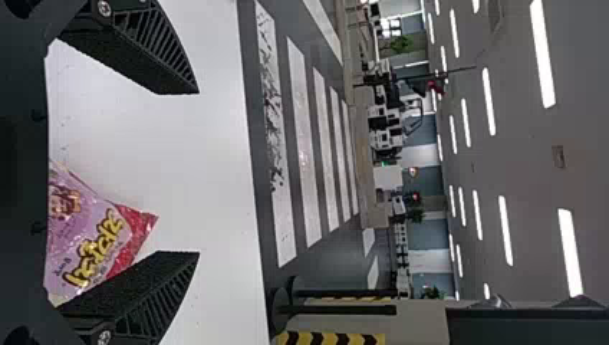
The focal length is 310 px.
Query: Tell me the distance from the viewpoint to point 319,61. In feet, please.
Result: 15.1 ft
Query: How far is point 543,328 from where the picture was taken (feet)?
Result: 4.2 ft
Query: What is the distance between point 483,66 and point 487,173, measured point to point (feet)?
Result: 7.1 ft
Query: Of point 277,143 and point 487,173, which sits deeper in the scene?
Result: point 487,173
